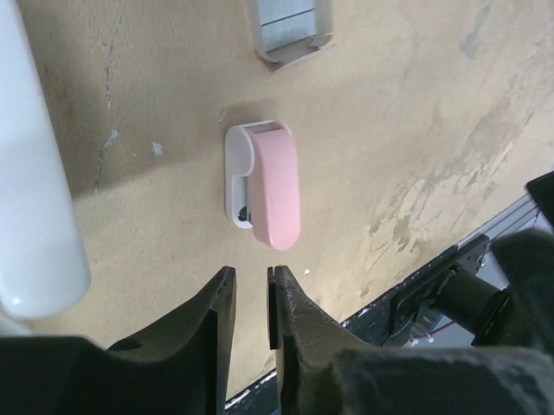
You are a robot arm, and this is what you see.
closer to camera: the point at [363, 39] or the point at [232, 297]?
Answer: The point at [232, 297] is in front.
closer to camera: the point at [302, 22] or the point at [470, 169]?
Answer: The point at [302, 22] is in front.
closer to camera: the point at [168, 34] or the point at [470, 328]?
Answer: The point at [168, 34] is in front.
depth of the point at [106, 216]
A rough figure will do.
Answer: Looks like 18 cm.
